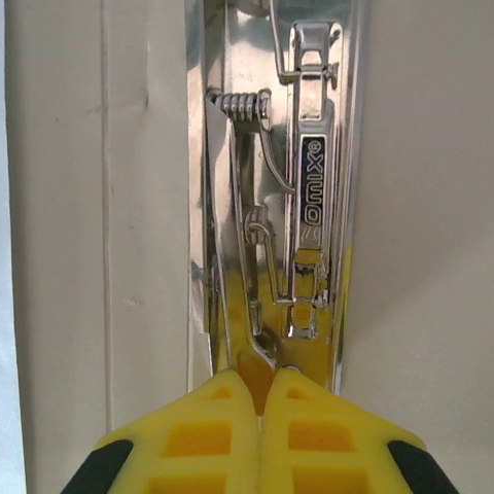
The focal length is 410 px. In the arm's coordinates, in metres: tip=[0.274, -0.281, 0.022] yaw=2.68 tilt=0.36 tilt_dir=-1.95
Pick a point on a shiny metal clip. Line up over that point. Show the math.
Shiny metal clip: at (301, 206)
Going straight down, the gripper lands at: (260, 389)
Offset right in the image ~ 0.009 m
Offset up in the image ~ 0.045 m
Image right, in the arm's axes = (cos(yaw), sin(yaw)) = (cos(2.68), sin(2.68)) = (-0.895, 0.445)
Image up, in the arm's axes = (-sin(yaw), cos(yaw)) = (-0.445, -0.895)
Move = offset right * image right + offset up * image up = 0.009 * (-0.895, 0.445) + 0.045 * (-0.445, -0.895) = (-0.028, -0.036) m
New position = tip + move = (0.274, -0.281) + (-0.028, -0.036) = (0.246, -0.317) m
Distance to move = sqrt((-0.028)**2 + (-0.036)**2) = 0.046 m
Already lined up (within 0.02 m)? 0.046 >= 0.02, so no
